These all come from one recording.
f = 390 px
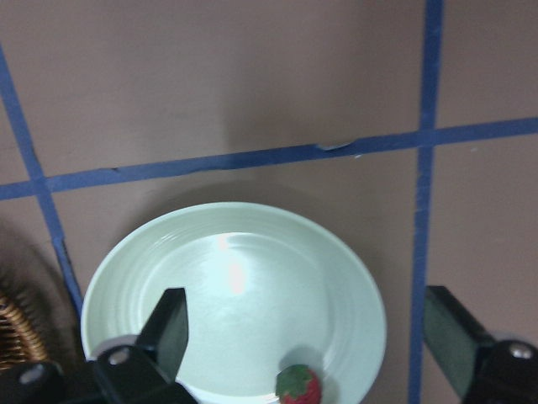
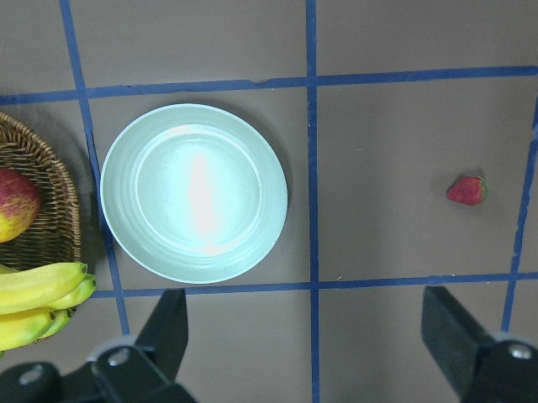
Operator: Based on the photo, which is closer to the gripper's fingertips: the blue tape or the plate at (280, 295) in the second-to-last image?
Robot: The plate
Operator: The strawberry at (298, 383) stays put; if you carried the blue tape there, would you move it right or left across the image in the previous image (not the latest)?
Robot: Right
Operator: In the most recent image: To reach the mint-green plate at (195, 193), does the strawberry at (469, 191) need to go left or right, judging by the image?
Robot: Left
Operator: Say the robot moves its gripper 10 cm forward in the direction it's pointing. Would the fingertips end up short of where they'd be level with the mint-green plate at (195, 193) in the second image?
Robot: Yes
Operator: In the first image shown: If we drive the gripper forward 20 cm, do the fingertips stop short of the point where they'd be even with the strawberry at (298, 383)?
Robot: No
